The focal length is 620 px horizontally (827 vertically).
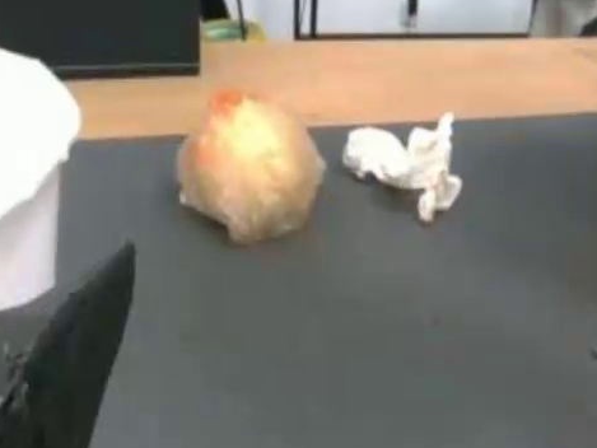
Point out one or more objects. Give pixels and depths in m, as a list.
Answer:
- crumpled white tissue [407, 163]: 0.424 m

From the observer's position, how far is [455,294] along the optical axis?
1.171ft

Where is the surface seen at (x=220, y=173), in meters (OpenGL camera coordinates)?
(-0.047, 0.023, -0.383)

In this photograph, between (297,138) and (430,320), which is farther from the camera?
(297,138)

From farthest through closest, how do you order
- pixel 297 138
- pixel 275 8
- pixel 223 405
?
pixel 275 8 > pixel 297 138 > pixel 223 405

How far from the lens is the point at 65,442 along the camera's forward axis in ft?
0.33

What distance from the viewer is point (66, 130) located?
26.8 cm

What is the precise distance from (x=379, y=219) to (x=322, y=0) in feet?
9.56

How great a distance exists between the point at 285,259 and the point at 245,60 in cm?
37.4

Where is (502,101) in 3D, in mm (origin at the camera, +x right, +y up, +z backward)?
(212, 96, -645)

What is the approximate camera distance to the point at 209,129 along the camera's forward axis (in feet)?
1.31

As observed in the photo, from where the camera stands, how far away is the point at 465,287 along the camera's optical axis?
0.36m

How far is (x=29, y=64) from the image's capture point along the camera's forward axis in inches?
12.18

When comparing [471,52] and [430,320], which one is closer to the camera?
[430,320]

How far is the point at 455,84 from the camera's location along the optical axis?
685 mm

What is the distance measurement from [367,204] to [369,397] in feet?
0.55

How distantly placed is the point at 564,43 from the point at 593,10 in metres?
1.32

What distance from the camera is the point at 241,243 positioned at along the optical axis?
385 millimetres
